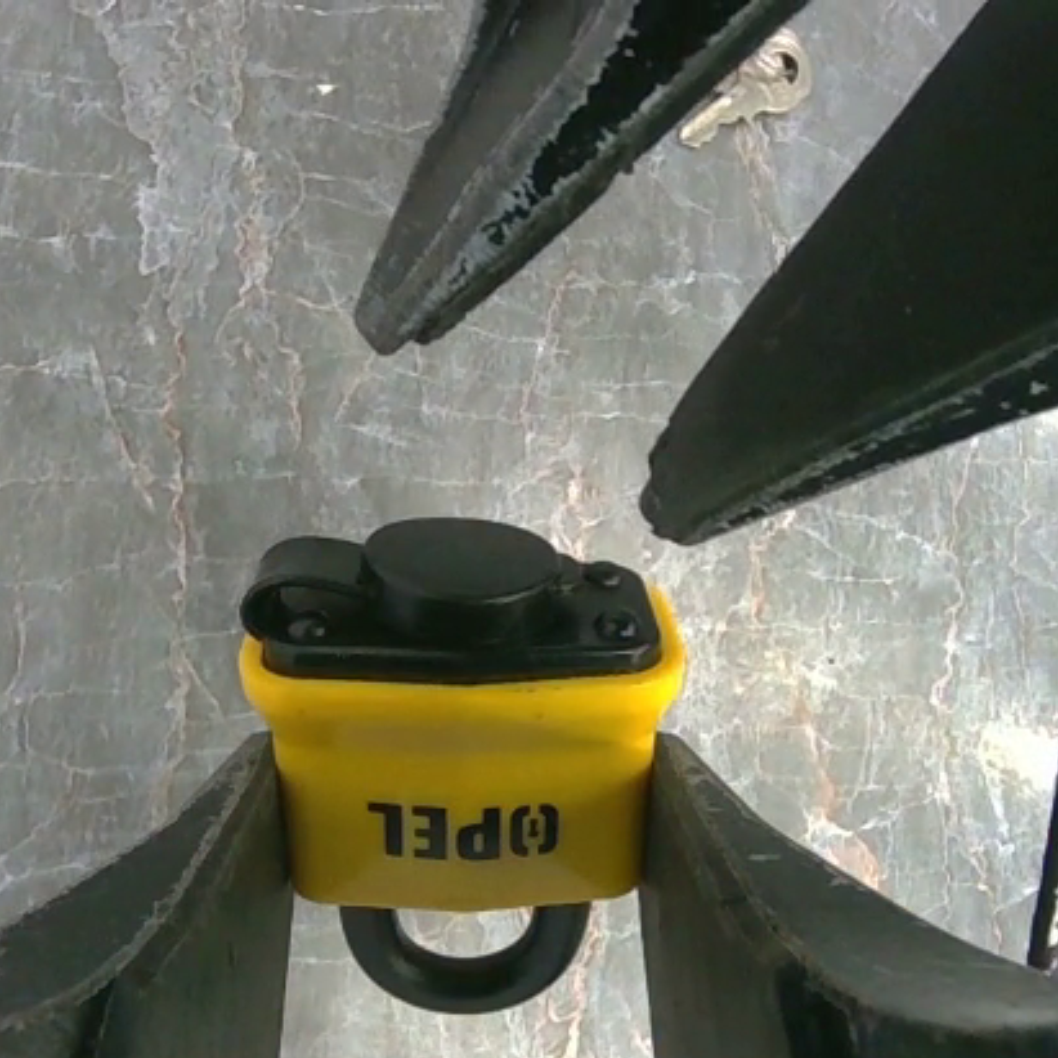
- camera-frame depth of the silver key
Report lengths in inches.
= 11.2
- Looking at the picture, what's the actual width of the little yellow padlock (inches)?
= 1.6
